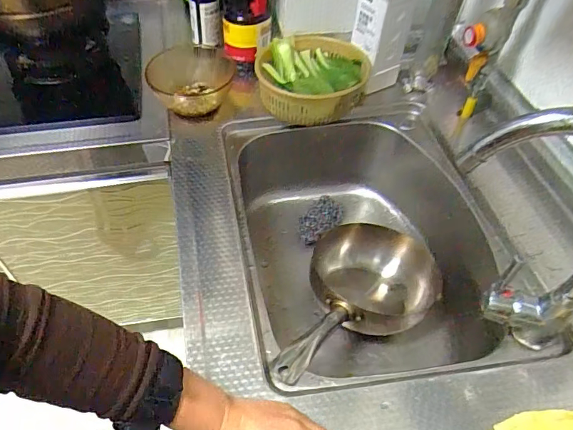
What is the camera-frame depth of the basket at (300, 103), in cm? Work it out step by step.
Edge pixels: (255, 72), (370, 72)
True span across the line of sight ≈ 21.9 cm
Span in the image = 370 - 255 = 115 px
Focal length ≈ 430 px
Distance from the camera = focal length × true span / span in the image = 430 × 21.9 / 115 = 81.9 cm
